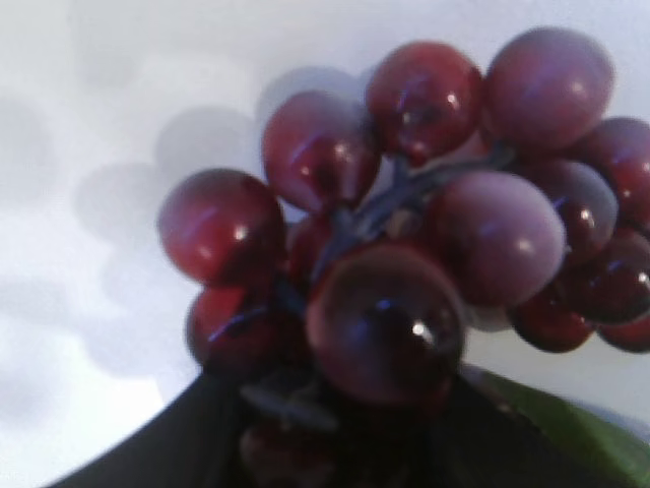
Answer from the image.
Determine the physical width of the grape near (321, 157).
roughly 1.9 centimeters
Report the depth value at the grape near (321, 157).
roughly 8.2 centimeters
